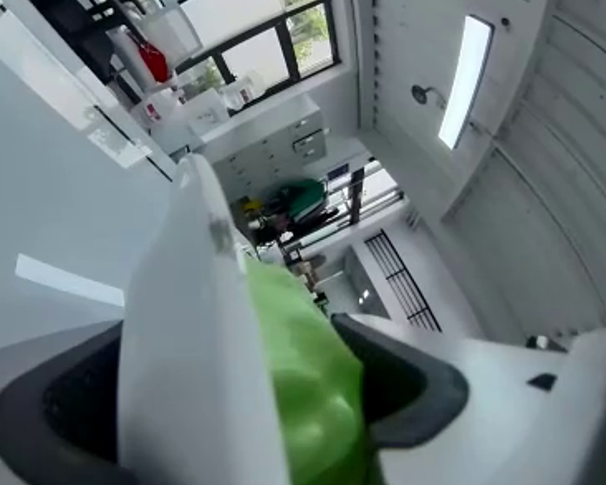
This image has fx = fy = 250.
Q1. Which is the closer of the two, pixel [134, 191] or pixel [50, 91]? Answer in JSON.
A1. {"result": "pixel [50, 91]"}

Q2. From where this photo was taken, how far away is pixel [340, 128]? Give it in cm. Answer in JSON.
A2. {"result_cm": 376}

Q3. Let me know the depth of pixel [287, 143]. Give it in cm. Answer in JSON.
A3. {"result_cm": 297}

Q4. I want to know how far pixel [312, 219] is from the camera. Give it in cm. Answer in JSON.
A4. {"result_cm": 451}

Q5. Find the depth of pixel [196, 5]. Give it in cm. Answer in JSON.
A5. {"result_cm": 160}

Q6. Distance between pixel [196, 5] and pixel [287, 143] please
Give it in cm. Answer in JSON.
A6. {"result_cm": 187}

